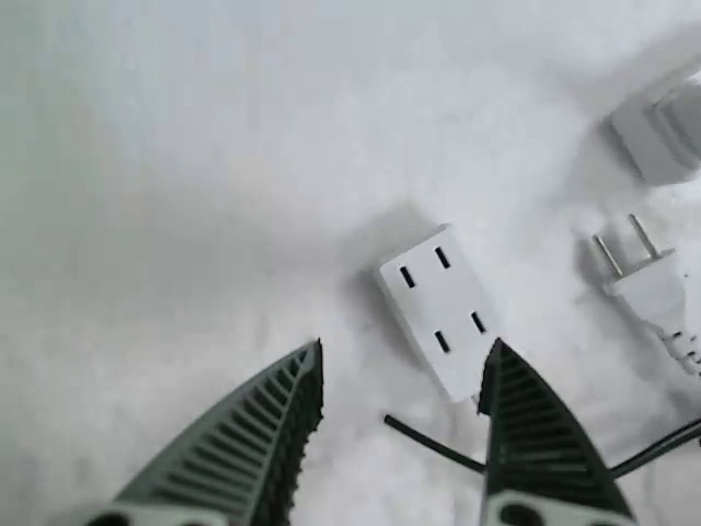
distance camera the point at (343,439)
I'd say 17.4 cm.
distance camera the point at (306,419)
I'd say 11.1 cm.
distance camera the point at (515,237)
I'd say 16.7 cm.
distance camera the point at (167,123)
I'd say 16.0 cm.
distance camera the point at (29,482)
I'd say 17.6 cm.
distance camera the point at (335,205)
I'd say 16.5 cm.
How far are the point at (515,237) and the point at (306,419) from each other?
Roughly 9.7 cm in a straight line.
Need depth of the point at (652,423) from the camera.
The point at (652,423) sits about 17.3 cm away.
